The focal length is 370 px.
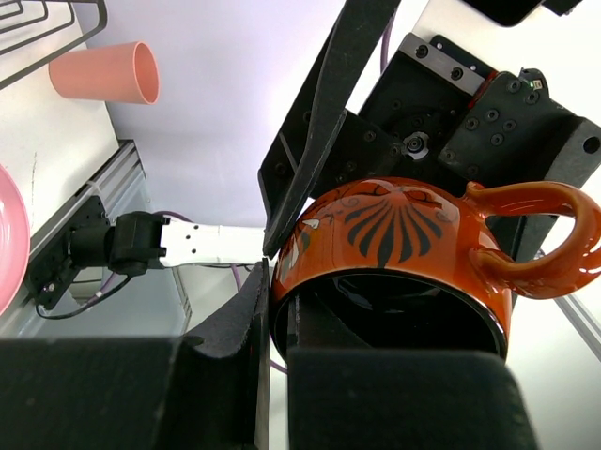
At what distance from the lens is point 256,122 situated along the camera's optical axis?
2.387ft

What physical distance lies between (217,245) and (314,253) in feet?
1.430

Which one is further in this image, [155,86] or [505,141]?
[155,86]

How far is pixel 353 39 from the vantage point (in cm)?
14.0

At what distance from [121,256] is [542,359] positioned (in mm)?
1180

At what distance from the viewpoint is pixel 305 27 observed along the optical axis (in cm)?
62.4

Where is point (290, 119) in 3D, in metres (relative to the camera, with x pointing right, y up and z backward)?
(-0.004, 0.052, -0.177)

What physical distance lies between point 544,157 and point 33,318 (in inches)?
22.39

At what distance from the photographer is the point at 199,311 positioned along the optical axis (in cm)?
115.9

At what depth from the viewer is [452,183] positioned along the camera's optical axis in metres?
0.198

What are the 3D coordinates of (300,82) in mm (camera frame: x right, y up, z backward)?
(3, 269, -680)

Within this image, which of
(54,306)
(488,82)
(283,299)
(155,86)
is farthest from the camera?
(155,86)

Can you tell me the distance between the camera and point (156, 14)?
24.10 inches

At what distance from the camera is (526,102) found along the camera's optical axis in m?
0.171

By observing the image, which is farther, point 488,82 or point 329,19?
point 329,19

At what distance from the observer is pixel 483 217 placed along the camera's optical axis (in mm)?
116

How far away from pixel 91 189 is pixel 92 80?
179mm
